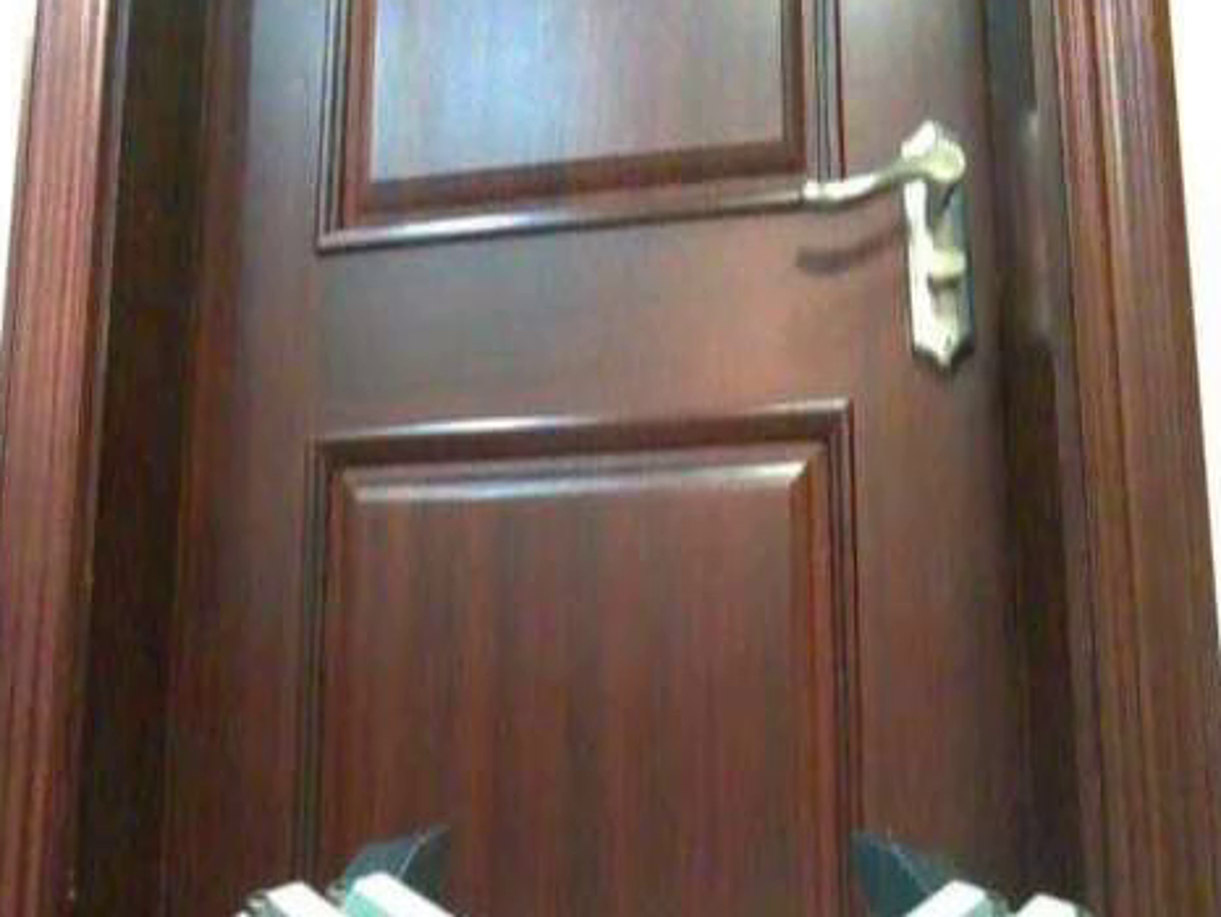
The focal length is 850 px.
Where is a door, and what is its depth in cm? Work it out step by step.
Location: (572, 643)
Endpoints: (179, 558), (1007, 558)
Size in the image = 1007 - 179 = 828 px
Real size: about 66.7 cm
Depth = focal length * real size / size in the image = 850 * 66.7 / 828 = 68.5 cm
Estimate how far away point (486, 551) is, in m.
0.691
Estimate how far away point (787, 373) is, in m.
0.670
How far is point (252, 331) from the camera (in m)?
0.740
